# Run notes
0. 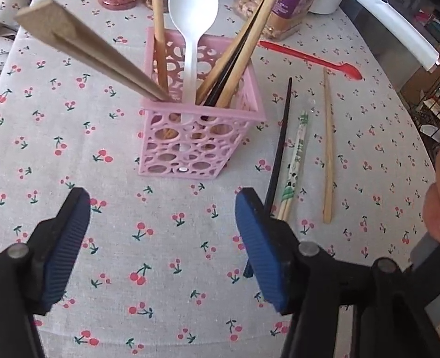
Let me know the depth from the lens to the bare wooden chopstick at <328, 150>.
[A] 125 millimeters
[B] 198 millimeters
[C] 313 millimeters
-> [C] 313 millimeters
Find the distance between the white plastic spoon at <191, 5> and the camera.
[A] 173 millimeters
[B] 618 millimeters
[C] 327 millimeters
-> [A] 173 millimeters
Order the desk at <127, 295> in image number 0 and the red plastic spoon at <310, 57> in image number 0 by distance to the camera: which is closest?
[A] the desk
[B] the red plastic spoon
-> [A] the desk
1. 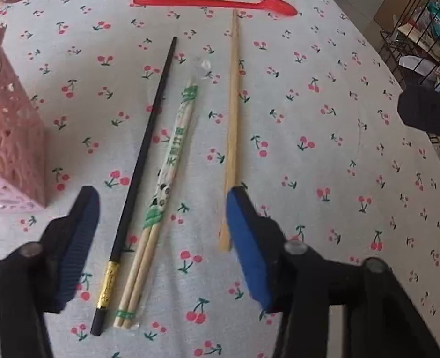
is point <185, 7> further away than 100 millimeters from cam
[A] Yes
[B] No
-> [A] Yes
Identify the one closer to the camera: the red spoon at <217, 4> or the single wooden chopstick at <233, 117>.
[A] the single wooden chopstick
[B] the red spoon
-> [A] the single wooden chopstick
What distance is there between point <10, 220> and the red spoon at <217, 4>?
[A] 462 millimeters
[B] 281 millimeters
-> [B] 281 millimeters
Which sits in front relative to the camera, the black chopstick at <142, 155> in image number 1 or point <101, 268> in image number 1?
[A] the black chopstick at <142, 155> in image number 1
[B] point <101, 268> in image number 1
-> [B] point <101, 268> in image number 1
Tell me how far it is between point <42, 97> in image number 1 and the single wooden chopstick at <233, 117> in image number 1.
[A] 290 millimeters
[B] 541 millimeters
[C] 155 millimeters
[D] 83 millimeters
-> [C] 155 millimeters
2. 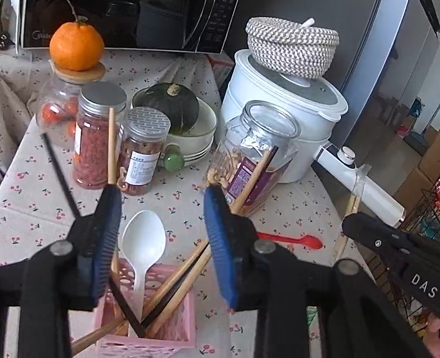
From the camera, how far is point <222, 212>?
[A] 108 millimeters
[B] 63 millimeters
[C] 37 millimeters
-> [A] 108 millimeters
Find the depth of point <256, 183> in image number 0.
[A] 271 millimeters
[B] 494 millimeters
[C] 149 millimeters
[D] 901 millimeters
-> [A] 271 millimeters
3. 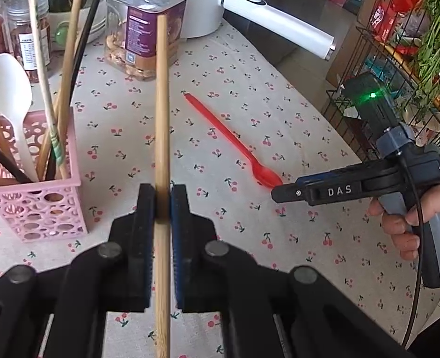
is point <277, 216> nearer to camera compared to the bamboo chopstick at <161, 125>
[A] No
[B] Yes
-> [A] No
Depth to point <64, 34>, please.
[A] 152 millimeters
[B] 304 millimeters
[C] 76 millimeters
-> [B] 304 millimeters
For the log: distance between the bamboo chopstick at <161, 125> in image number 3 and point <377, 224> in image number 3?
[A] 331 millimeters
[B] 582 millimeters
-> [A] 331 millimeters
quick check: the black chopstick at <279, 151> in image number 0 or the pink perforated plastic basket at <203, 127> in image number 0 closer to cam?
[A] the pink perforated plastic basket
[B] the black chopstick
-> [A] the pink perforated plastic basket
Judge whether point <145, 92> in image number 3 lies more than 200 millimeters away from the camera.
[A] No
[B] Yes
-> [B] Yes
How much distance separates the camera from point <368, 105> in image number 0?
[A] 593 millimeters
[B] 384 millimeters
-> [B] 384 millimeters
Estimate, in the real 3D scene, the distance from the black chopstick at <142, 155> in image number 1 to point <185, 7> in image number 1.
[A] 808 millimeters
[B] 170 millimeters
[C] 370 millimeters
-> [B] 170 millimeters
